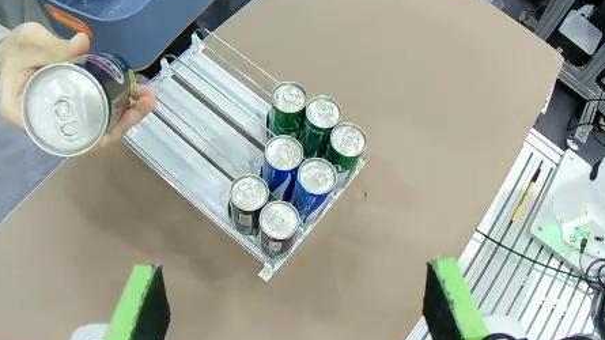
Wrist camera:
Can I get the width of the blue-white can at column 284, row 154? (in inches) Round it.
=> 2 inches
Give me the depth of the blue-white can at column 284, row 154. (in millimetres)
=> 644 millimetres
